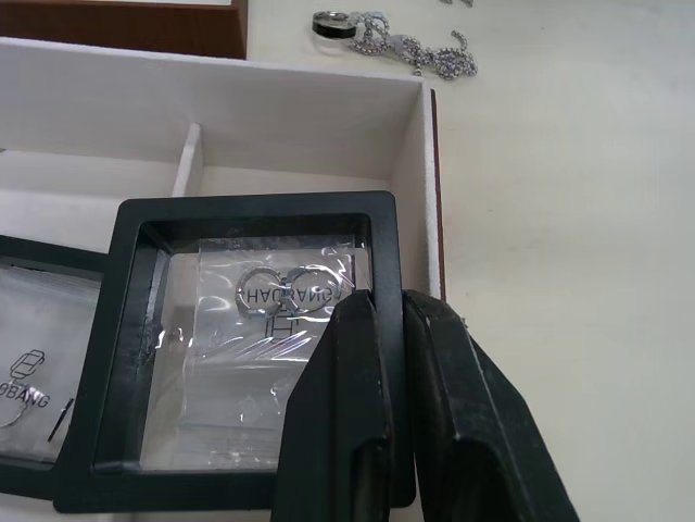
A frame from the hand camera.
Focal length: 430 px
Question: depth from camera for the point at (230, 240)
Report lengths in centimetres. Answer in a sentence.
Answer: The depth is 11.0 cm.

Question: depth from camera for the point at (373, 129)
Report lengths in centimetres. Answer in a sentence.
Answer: The depth is 15.3 cm.

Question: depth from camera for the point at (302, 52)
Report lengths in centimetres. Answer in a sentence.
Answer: The depth is 21.1 cm.

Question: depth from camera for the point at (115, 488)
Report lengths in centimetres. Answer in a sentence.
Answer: The depth is 8.3 cm.

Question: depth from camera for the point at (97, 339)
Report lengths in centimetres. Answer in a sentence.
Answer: The depth is 9.4 cm.

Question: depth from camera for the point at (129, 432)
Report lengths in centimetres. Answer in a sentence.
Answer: The depth is 9.3 cm.

